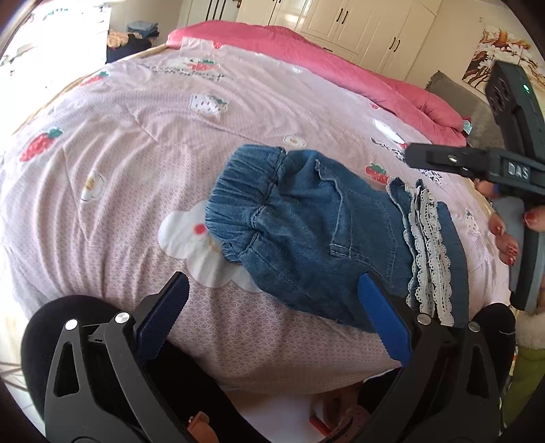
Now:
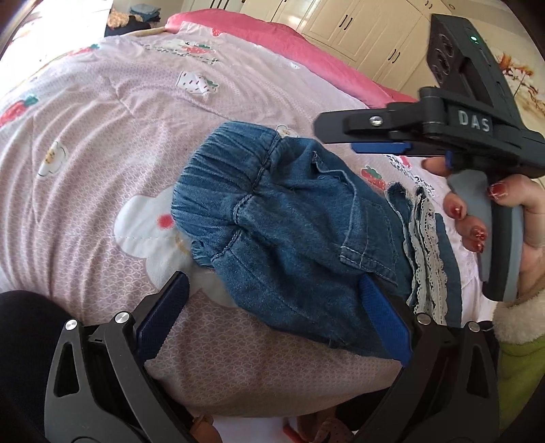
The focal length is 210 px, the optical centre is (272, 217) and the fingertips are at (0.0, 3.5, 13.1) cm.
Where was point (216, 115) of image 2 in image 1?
[229, 133]
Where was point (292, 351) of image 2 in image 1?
[307, 327]
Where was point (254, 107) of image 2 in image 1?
[263, 120]
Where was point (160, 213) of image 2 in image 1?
[195, 223]
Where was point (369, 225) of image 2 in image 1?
[358, 223]
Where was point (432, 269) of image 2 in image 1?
[432, 254]
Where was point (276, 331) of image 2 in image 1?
[292, 310]
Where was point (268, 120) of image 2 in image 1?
[276, 131]
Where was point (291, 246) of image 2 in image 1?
[293, 241]
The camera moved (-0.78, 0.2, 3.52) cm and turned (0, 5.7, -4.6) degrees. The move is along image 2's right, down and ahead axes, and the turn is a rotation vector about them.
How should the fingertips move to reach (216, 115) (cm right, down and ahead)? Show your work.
In image 1: (229, 133)
Lens distortion: too large to triangulate
Depth by eye ≈ 21.2 cm
Right of the camera ≈ -6.3 cm
Down from the camera ≈ -11.6 cm
From the fingertips = (right, down, depth) - fingertips = (-6.3, -11.6, 21.2) - (0.0, 3.5, 13.1) = (-6.3, -15.1, 8.1) cm
Between the fingers? no
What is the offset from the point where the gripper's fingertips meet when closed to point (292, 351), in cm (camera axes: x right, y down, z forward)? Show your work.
In image 1: (307, 327)
Lens distortion: too large to triangulate
Depth by eye ≈ 11.6 cm
Right of the camera ≈ 1.3 cm
Down from the camera ≈ 8.7 cm
From the fingertips = (right, down, depth) - fingertips = (1.3, 8.7, 11.6) - (0.0, 3.5, 13.1) = (1.3, 5.2, -1.5) cm
Between the fingers? no
